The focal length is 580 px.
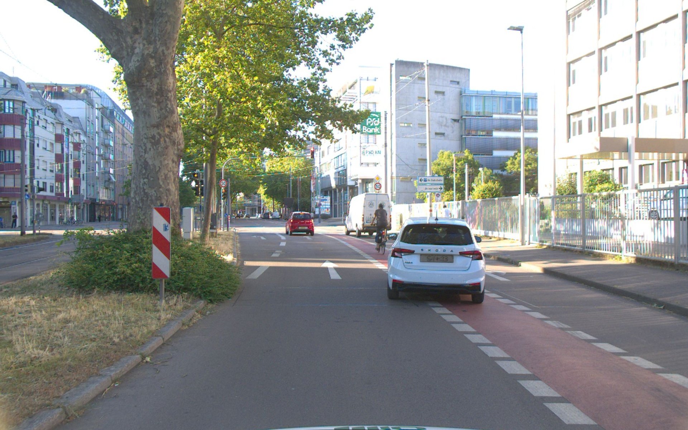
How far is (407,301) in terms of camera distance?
9978mm

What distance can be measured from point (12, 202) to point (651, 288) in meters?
73.1

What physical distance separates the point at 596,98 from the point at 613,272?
40384 mm

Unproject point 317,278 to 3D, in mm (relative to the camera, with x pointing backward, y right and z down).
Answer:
(-13307, -734, 1466)

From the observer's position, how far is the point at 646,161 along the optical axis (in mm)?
44191

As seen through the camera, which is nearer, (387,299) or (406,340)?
(406,340)

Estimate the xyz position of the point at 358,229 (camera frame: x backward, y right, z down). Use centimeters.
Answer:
(-3629, 54, 110)

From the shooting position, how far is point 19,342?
600 centimetres

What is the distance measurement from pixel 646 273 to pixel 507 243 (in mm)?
11746

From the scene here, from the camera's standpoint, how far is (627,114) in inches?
1834

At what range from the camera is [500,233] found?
28.8m

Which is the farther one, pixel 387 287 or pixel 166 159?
pixel 387 287

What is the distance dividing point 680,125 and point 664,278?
33466mm

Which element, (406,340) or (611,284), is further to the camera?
(611,284)

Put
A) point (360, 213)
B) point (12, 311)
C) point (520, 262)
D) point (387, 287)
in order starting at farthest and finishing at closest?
point (360, 213) > point (520, 262) > point (387, 287) > point (12, 311)

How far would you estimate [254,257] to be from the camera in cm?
1889

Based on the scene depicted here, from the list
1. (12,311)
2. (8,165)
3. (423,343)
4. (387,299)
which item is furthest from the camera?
(8,165)

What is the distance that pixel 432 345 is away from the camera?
6757mm

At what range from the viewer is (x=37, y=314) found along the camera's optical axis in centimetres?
742

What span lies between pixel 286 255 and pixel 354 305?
413 inches

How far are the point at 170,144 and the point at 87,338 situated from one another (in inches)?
218

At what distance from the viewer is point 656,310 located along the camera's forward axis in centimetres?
975

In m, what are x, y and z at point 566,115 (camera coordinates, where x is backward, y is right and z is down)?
(-54.46, 20.40, -8.57)
